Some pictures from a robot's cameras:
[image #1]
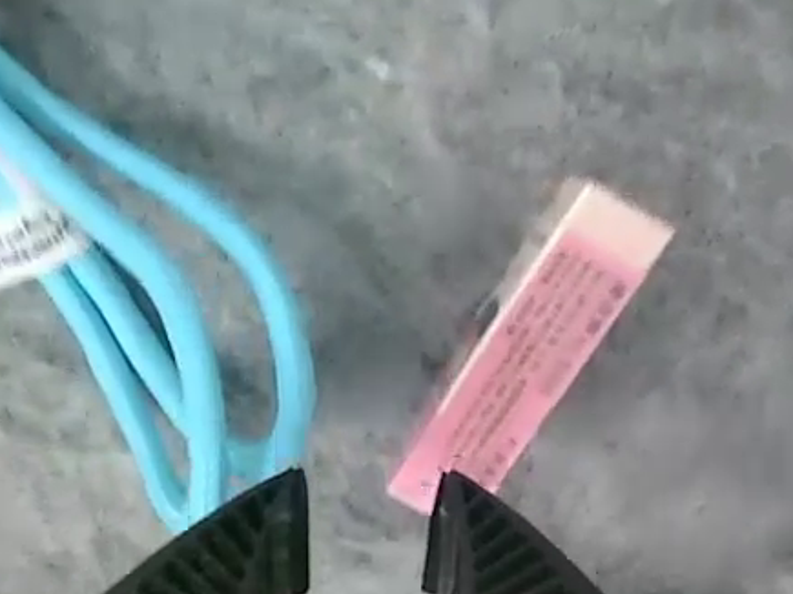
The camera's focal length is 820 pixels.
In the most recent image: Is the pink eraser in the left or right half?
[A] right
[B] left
A
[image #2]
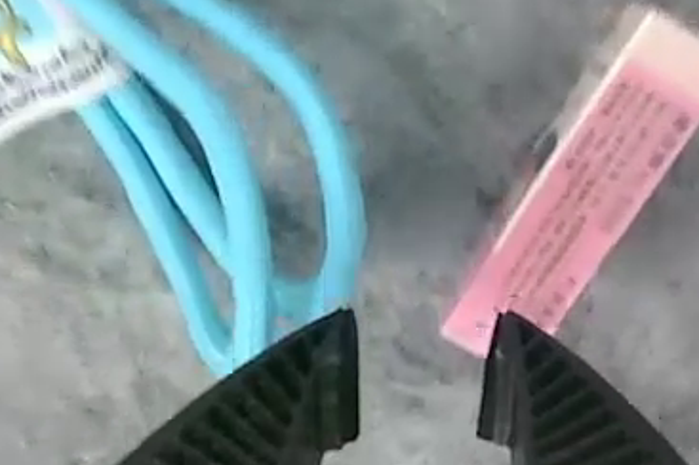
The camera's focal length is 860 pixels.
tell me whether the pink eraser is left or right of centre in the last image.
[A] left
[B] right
B
